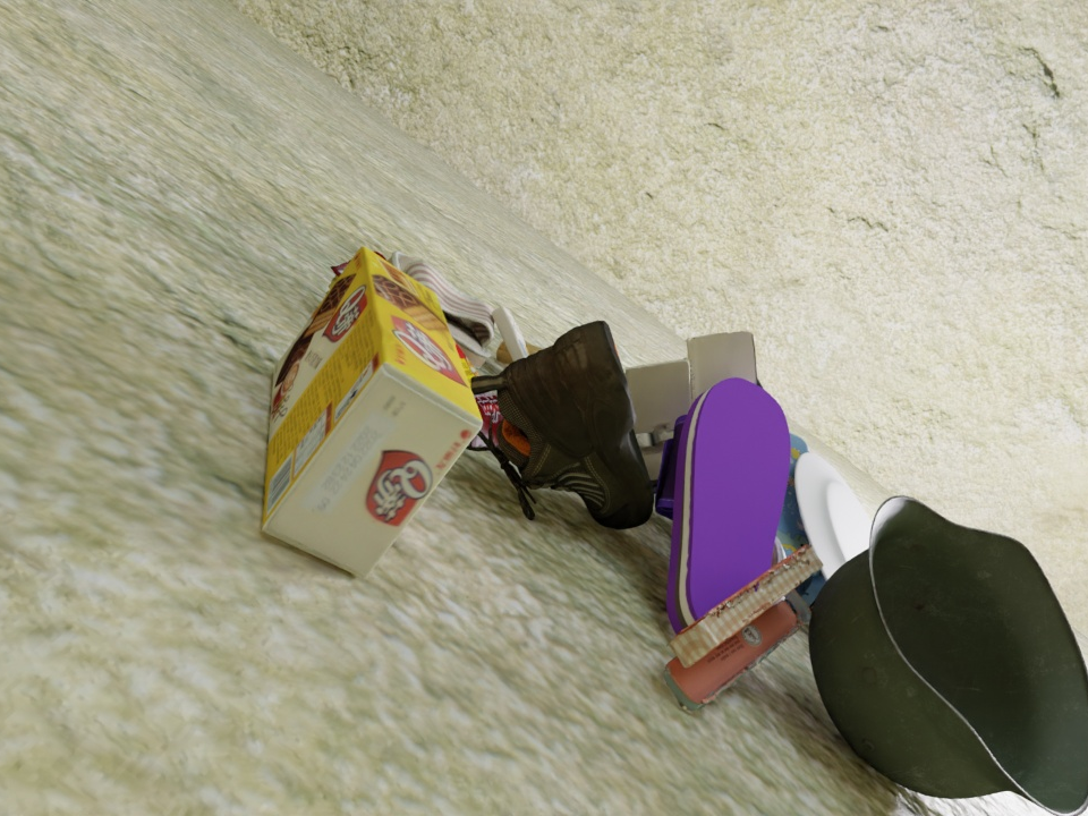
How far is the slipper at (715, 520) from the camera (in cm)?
87.2
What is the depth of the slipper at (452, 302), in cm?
113.9
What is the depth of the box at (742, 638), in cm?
73.7
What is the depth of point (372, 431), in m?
0.584
